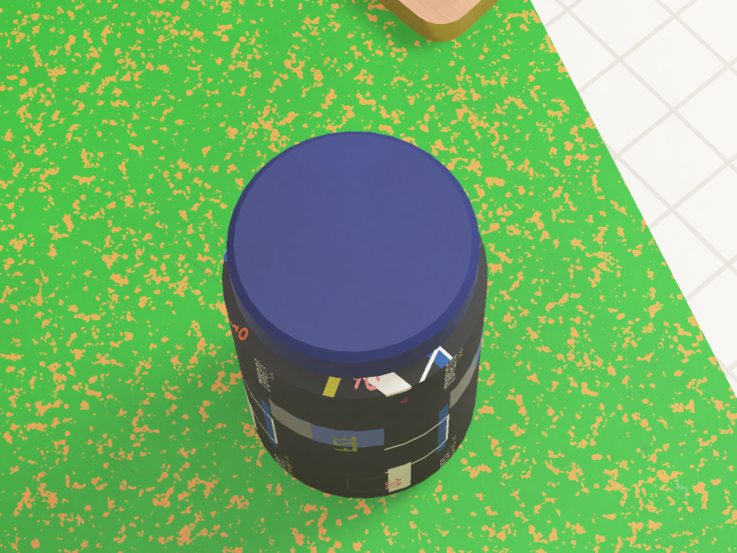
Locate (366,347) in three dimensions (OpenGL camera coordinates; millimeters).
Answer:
(-1, -17, -439)

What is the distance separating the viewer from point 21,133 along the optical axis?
59.0 cm

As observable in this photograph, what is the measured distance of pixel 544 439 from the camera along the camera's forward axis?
1.792 feet

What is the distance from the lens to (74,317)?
564mm

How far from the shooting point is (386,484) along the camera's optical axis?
1.718 ft

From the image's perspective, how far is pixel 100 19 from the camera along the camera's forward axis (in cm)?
60.6

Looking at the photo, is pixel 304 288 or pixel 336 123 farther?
pixel 336 123

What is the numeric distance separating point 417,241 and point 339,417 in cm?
5.2

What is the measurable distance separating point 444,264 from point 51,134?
0.625 ft

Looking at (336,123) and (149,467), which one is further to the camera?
(336,123)

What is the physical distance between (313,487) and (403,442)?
0.050 m

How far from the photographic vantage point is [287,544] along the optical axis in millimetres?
535

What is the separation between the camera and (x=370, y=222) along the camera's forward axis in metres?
0.452

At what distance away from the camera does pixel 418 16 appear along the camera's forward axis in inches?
23.26

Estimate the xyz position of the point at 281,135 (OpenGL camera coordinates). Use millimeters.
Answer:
(-28, 44, -588)

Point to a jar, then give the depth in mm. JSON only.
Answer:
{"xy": [356, 311], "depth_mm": 443}

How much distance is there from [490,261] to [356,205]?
0.403 ft

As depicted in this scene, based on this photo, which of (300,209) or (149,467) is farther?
(149,467)
